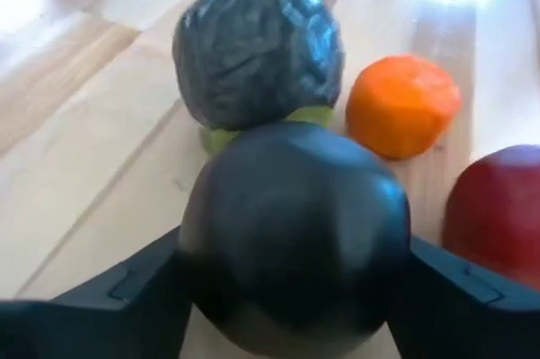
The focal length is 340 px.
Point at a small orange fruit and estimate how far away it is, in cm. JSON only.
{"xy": [402, 103], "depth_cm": 12.8}
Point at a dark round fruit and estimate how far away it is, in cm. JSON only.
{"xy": [293, 235], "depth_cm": 6.9}
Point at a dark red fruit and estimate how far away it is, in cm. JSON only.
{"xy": [522, 219], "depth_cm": 9.2}
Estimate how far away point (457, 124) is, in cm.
16.5
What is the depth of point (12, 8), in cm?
18.4
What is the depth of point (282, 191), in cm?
7.0
